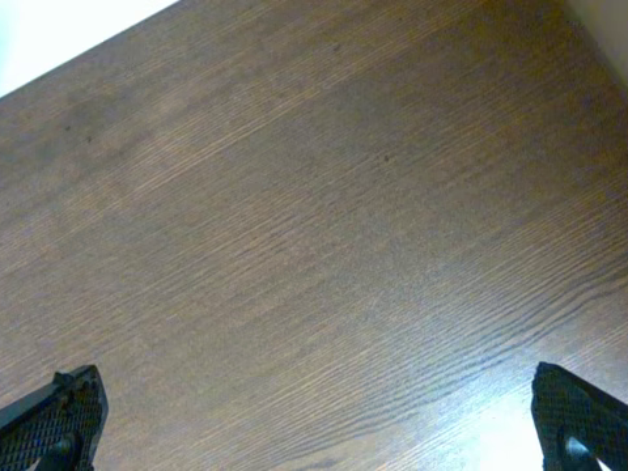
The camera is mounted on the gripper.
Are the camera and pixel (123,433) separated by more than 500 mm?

No

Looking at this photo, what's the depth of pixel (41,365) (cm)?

I'd say 35.3 cm.

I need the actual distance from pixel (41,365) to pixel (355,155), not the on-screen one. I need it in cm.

Close to 32.2 cm.

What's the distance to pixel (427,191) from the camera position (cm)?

The depth is 36.4 cm.

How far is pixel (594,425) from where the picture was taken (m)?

That's 0.075 m.

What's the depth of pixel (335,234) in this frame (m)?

Roughly 0.361 m from the viewpoint.

